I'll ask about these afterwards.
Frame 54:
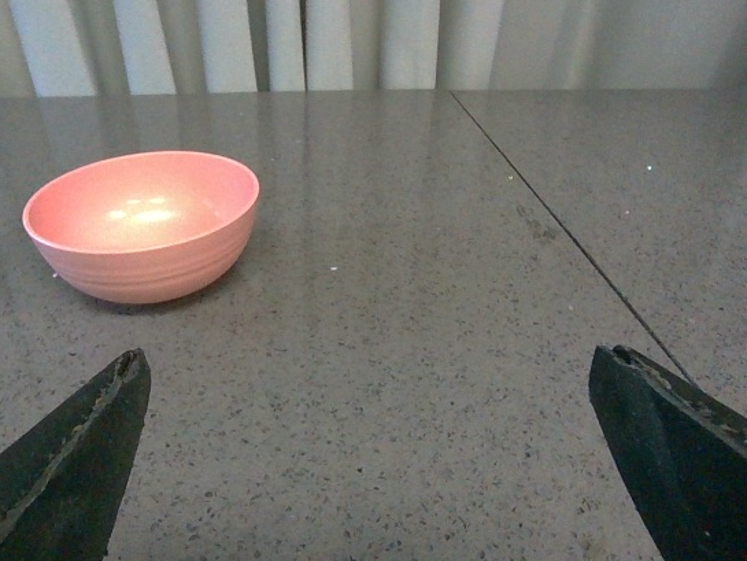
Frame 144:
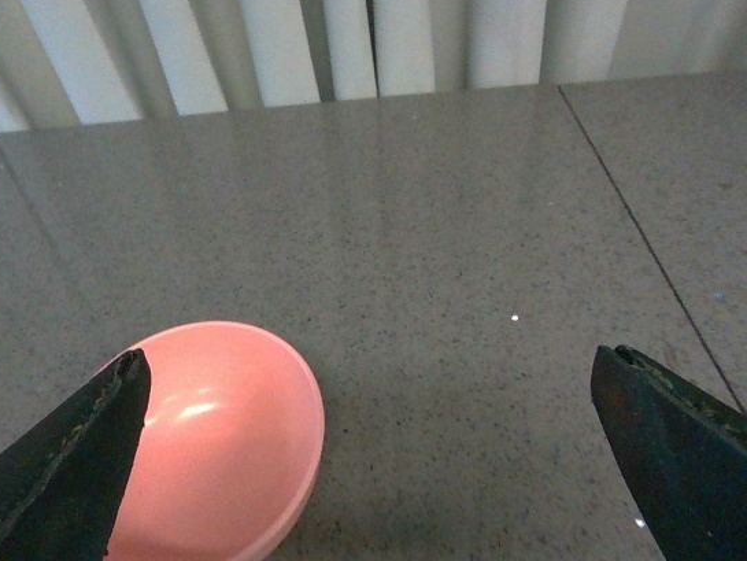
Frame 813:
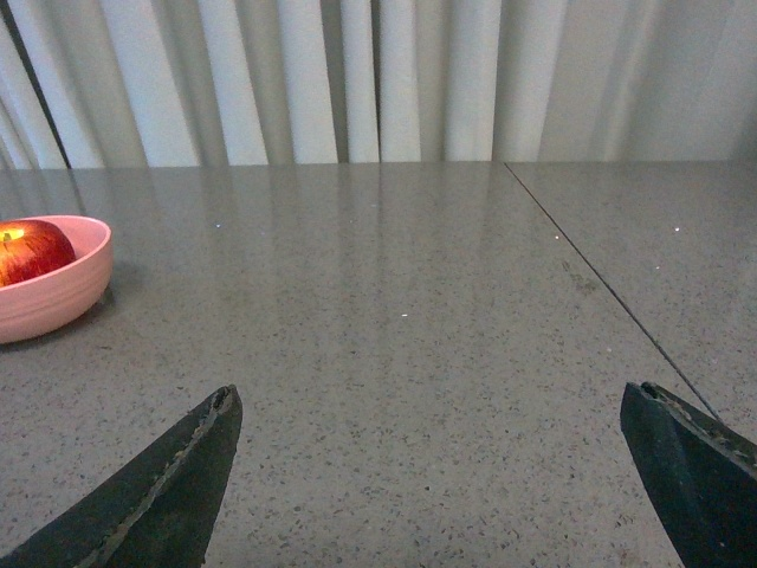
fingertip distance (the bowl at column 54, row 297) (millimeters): 294
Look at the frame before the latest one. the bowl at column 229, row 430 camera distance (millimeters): 316
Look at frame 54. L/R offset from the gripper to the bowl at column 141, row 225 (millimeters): left by 128
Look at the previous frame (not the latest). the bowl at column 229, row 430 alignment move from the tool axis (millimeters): left by 55, down by 185
